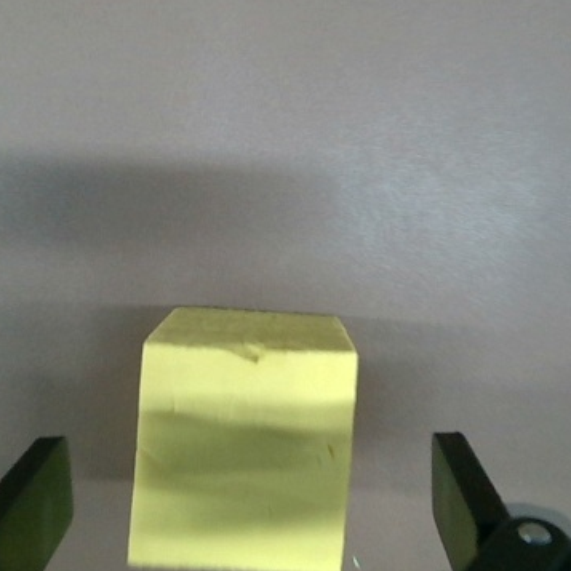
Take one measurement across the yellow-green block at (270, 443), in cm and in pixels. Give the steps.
Real size ≈ 5.4 cm
Endpoints: (138, 434), (350, 449)
Size in pixels = √((350 − 138)² + (449 − 434)²) = 213 px
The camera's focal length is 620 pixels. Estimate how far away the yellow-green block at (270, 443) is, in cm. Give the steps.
Depth = focal length × real size / size in pixels = 620 × 5.4 / 213 = 15.7 cm
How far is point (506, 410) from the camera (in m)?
0.23
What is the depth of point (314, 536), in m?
0.16
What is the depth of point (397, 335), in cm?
22.6
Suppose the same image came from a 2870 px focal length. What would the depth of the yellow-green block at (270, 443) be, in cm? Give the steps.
Depth = focal length × real size / size in pixels = 2870 × 5.4 / 213 = 72.8 cm
